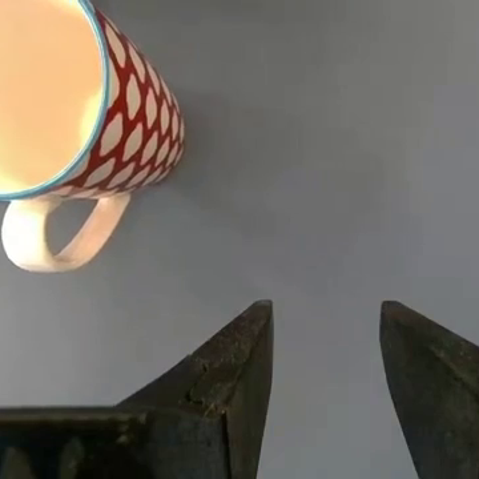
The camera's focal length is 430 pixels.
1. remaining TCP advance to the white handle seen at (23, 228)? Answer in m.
0.06 m
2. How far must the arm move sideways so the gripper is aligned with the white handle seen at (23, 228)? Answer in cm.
left 11 cm
